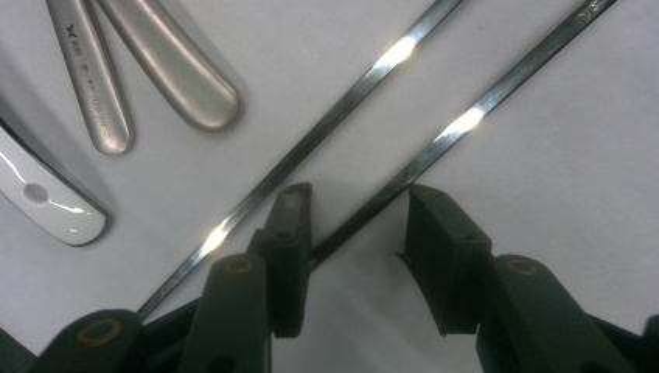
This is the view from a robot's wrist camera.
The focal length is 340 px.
how far away is the surface at (210, 52) from the camera in this shot
I need it in inches. Return JSON. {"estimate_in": 4.0}
Estimate the true distance between the surface at (364, 191) and the surface at (325, 16). I need it in inches. Return JSON. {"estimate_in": 2.1}
What's the z-distance of the surface at (325, 16) from the camera, in inches? Return JSON. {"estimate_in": 4.0}
